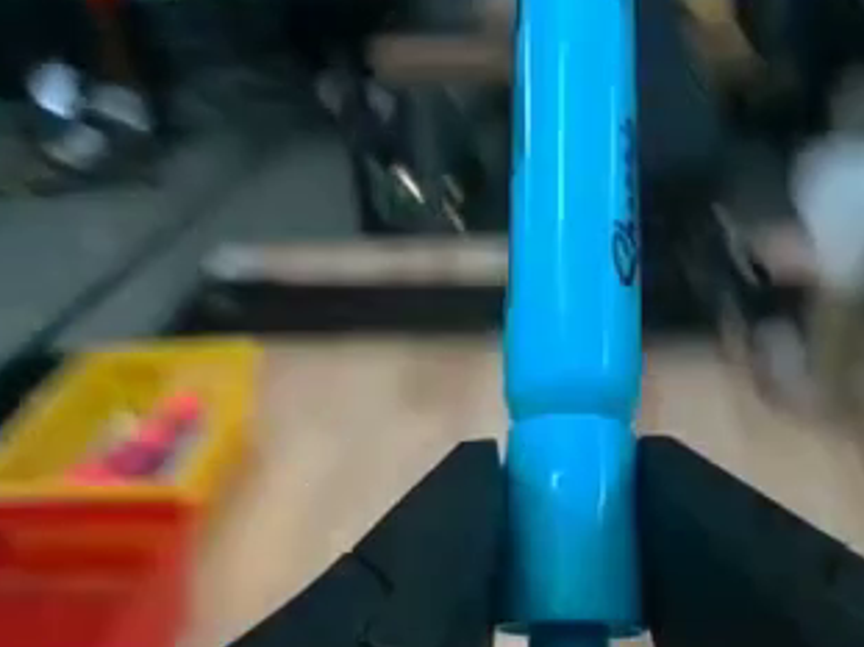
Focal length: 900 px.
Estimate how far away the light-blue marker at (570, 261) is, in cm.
11.5
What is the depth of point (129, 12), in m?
4.251
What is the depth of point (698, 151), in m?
0.583
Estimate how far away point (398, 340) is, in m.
0.691
